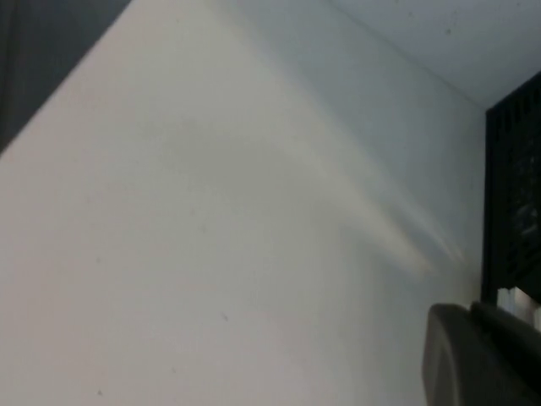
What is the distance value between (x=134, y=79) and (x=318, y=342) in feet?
0.752

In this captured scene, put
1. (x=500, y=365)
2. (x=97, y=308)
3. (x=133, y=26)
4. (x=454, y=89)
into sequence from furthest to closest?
(x=454, y=89), (x=133, y=26), (x=97, y=308), (x=500, y=365)

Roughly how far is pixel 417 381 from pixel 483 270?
0.135 meters

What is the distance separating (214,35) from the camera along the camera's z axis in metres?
0.450

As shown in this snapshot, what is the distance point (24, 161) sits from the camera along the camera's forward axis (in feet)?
0.989

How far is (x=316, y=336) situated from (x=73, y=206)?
0.578ft

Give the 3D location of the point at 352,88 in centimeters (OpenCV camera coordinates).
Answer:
(8.6, -12.3, 51.7)

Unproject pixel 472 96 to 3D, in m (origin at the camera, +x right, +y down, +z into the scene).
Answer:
(0.228, -0.126, 0.571)

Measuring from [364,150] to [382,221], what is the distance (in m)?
0.076

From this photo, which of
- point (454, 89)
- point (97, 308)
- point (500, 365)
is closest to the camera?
point (500, 365)

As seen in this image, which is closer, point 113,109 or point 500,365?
point 500,365

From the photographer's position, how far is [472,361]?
0.084 meters

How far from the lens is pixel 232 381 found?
0.300m

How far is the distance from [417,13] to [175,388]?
42.2 centimetres

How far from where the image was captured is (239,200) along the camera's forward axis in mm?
371

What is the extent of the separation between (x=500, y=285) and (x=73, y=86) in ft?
1.174

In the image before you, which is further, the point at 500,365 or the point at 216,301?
the point at 216,301

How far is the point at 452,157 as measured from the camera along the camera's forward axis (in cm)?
54.3

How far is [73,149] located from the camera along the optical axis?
0.323 metres

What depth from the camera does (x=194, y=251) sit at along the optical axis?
1.085ft

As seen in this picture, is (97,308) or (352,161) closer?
(97,308)

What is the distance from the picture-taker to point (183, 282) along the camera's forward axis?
0.316 m

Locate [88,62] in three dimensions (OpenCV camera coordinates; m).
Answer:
(-0.127, -0.105, 0.364)
